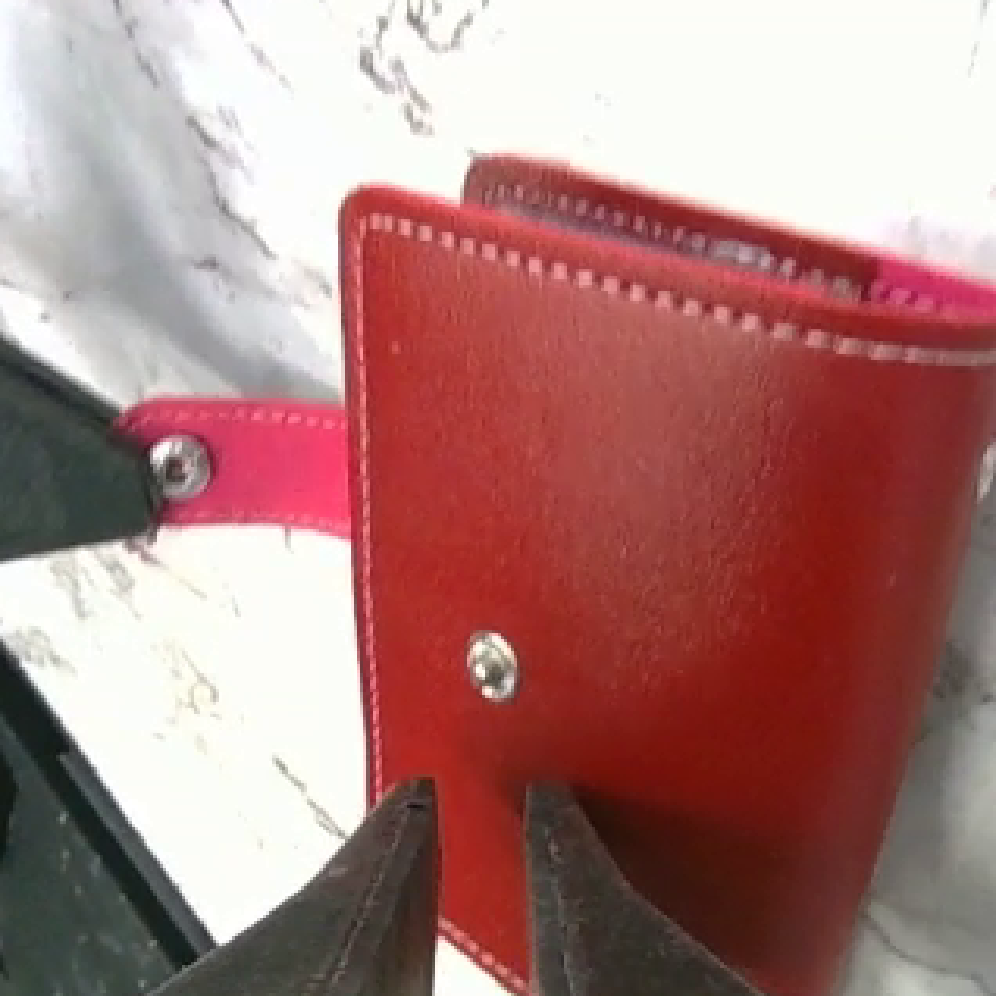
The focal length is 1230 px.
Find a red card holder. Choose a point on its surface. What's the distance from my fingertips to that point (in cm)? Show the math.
Where the fingertips would meet: pixel (481, 812), depth ≈ 14.9 cm
Red card holder: pixel (668, 440), depth ≈ 12.1 cm
Ahead = object depth - fingertip depth = 12.1 - 14.9 = -2.8 cm
Right of the fingertips ≈ 1.9 cm
Down from the fingertips ≈ -4.0 cm
Total distance = √(ahead² + right² + down²) = √((-2.8)² + 1.9² + (-4.0)²) = 5.2 cm
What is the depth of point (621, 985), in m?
0.08
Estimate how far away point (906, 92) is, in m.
0.12
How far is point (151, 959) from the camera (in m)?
0.32
